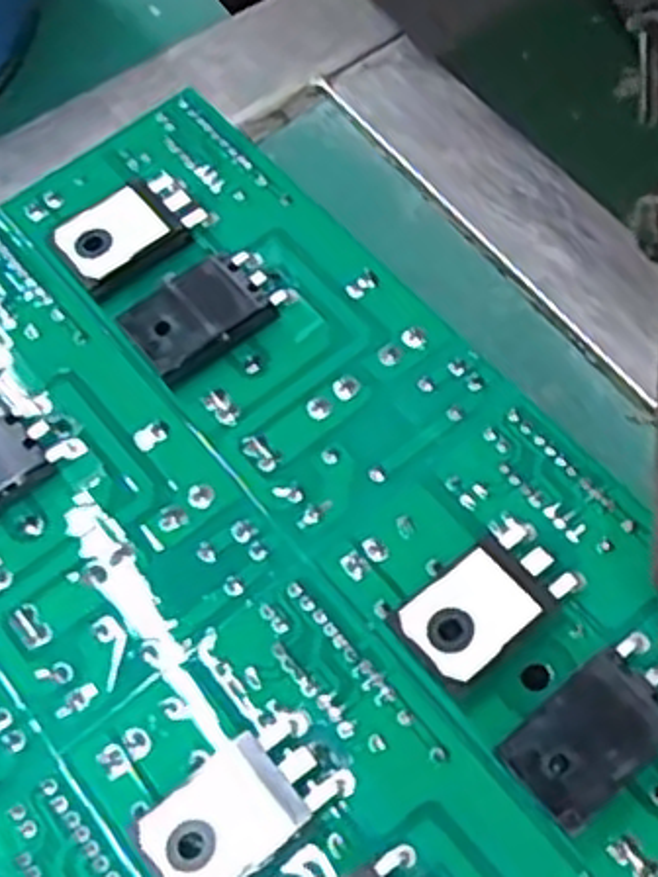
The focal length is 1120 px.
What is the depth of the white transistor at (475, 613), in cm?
16.3
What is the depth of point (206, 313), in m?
0.187
